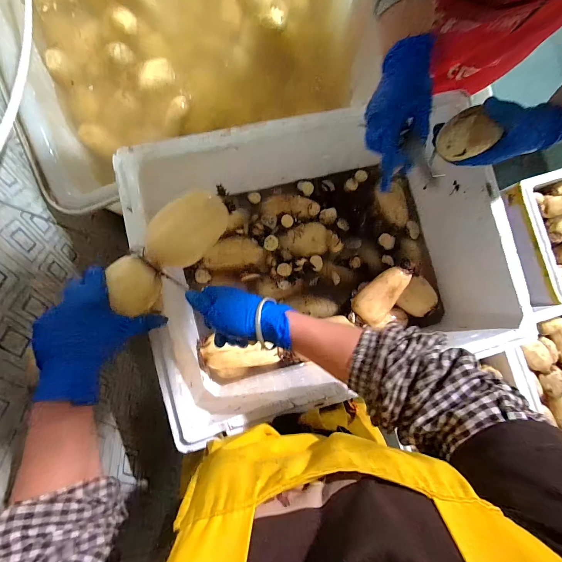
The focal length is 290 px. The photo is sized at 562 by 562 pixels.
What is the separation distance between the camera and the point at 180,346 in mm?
508

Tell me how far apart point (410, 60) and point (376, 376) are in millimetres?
377

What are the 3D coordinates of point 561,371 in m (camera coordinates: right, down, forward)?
(0.933, 0.300, 0.971)

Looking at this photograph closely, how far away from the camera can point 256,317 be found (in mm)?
337

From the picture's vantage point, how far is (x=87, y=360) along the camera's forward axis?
1.039 ft

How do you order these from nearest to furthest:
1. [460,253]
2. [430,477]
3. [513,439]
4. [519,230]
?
[430,477] → [513,439] → [460,253] → [519,230]

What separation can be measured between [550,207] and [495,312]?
2.662 ft

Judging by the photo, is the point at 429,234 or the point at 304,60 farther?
the point at 304,60

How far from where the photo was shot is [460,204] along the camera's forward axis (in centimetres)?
54.4

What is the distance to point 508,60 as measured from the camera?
0.65 m

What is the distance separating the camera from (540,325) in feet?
3.46

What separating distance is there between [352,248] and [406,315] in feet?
0.62

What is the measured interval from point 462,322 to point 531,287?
66.1cm

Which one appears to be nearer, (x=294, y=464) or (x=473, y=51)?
(x=294, y=464)

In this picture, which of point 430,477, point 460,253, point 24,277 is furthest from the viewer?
point 460,253

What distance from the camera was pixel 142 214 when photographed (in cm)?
41.6

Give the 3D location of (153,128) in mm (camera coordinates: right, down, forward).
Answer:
(-318, -381, 729)

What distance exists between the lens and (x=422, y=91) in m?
0.37

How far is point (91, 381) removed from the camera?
31.4 cm

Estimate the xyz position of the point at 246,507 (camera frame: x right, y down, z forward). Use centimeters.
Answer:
(-2.1, 13.8, 17.9)

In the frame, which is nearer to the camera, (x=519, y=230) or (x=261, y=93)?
(x=261, y=93)

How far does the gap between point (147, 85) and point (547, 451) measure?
935 millimetres

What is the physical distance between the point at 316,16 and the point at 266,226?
0.66 meters
